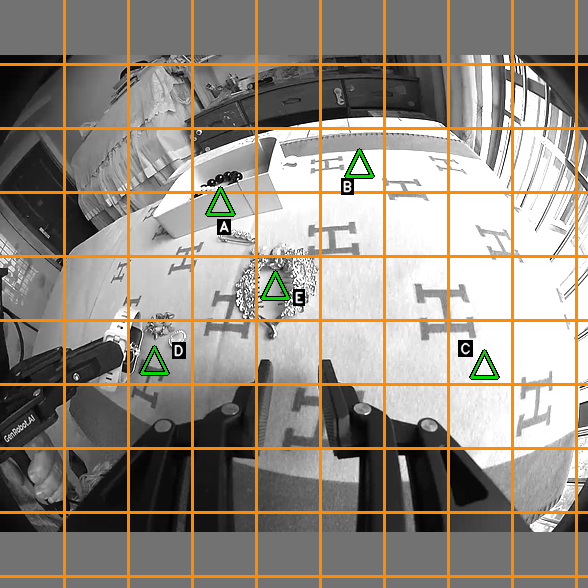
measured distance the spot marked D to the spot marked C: 28.6 centimeters
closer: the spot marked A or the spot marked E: the spot marked E
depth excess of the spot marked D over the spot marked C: 7.9 centimeters
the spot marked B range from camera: 24.3 centimeters
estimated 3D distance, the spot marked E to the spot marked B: 20.8 centimeters
